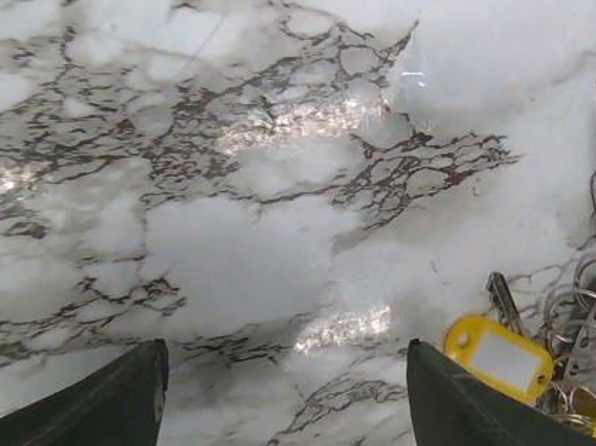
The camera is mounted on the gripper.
With x increasing rightward, is the step dx from the yellow tag located at 512,364 to the image centre positive? -> No
Does the left side of the frame lie nearer to the yellow tag located at 512,364 than the right side does? -> No
